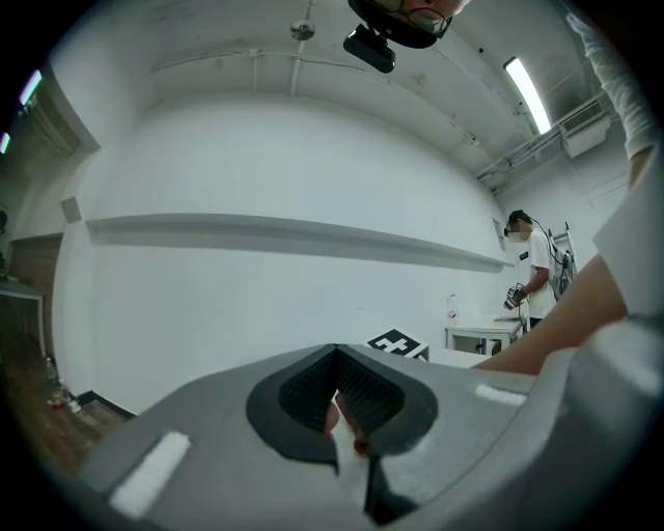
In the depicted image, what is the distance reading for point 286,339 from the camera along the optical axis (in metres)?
0.820

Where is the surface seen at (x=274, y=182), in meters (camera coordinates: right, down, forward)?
(-0.346, -0.489, 0.818)

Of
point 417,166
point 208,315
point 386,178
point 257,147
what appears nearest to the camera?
point 208,315

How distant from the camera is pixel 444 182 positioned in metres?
1.395

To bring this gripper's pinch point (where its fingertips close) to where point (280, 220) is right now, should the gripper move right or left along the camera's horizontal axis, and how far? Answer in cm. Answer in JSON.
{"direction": "left", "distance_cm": 30.3}

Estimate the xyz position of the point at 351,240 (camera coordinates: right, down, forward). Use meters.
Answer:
(0.119, -0.175, 1.059)

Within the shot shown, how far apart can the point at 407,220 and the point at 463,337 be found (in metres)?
1.205

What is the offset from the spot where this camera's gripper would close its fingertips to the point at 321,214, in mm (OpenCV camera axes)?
(-80, -348, 757)

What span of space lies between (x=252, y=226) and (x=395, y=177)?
44.82 inches

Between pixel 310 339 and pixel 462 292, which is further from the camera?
pixel 462 292

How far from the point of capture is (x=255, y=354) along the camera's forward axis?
744 millimetres

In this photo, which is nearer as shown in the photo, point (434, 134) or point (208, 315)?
point (208, 315)

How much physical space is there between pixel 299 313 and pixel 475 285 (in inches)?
76.58

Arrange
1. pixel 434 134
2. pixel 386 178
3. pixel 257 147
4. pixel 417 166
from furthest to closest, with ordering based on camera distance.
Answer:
pixel 434 134 > pixel 417 166 > pixel 386 178 > pixel 257 147

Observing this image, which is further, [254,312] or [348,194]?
[348,194]

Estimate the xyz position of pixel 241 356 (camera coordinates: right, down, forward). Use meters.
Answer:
(-0.511, 0.502, 0.720)

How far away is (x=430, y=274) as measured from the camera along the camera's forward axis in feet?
4.033

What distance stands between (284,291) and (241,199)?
57.2 centimetres

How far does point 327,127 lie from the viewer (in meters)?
1.034

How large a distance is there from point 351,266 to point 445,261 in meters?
1.016

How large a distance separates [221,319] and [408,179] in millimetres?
1699

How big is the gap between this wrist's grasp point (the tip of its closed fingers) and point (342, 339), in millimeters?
899

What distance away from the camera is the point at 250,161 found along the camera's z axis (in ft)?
2.610

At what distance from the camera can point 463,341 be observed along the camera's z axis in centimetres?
113.6

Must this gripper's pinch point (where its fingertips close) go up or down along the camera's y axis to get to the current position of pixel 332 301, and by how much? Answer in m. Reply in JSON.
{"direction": "down", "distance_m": 0.167}

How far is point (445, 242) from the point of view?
1178 millimetres

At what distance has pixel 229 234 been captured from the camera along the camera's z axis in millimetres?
834
